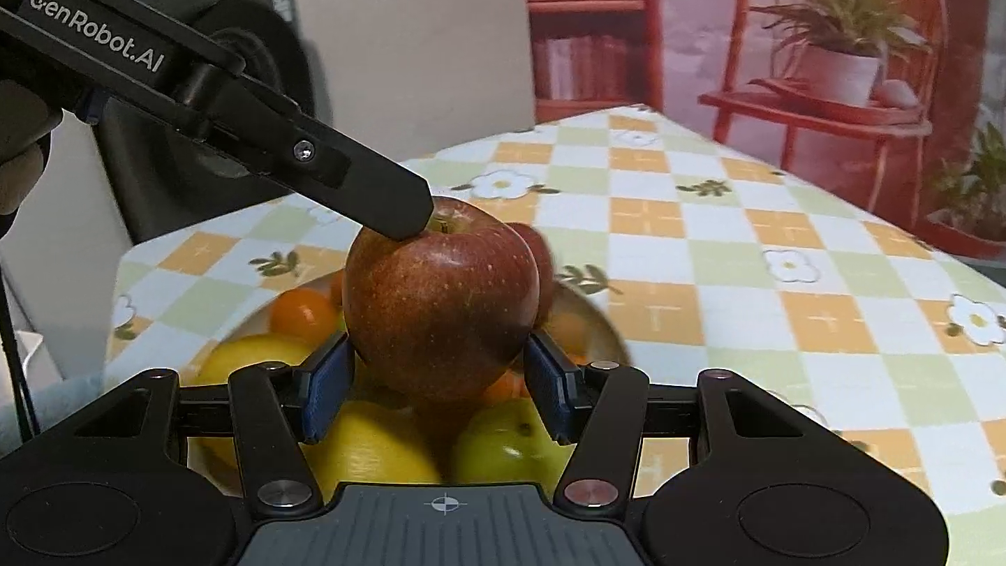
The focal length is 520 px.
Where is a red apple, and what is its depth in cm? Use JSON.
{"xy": [441, 308], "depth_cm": 12.3}
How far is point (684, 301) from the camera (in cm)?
27.0
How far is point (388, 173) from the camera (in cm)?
12.9
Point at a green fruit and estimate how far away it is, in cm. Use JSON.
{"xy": [507, 444], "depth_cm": 15.4}
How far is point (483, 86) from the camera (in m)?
1.149
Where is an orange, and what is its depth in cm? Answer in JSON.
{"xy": [306, 315], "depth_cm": 24.2}
